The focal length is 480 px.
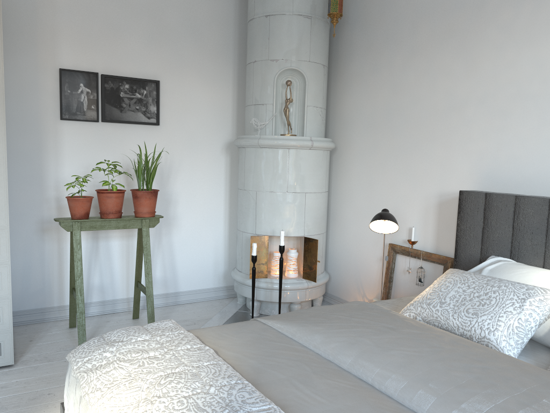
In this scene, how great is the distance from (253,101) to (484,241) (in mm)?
1870

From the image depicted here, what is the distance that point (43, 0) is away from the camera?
3.14 metres

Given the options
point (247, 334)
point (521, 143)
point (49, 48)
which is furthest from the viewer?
point (49, 48)

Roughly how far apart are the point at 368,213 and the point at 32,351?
93.9 inches

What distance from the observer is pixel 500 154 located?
2.58m

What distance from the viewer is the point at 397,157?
3.25 m

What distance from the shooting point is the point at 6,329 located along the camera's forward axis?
102 inches

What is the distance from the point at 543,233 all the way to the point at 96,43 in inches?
119

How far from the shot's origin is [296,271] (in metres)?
3.52

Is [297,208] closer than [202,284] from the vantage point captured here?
Yes

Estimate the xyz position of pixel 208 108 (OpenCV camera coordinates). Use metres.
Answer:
(-0.53, -0.85, 3.80)

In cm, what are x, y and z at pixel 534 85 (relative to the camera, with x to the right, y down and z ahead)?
(131, -66, 241)

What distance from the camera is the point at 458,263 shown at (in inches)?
104

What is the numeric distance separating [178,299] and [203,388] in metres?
2.70

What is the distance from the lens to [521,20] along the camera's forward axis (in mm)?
2458

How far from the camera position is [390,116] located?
10.8 ft

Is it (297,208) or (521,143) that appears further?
(297,208)

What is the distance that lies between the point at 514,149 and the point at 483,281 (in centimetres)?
98

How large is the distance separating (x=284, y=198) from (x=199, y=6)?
1.65 metres

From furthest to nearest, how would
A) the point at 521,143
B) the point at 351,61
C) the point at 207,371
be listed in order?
the point at 351,61, the point at 521,143, the point at 207,371

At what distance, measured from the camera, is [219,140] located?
3884mm

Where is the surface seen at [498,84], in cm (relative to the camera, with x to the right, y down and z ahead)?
(121, -71, 258)
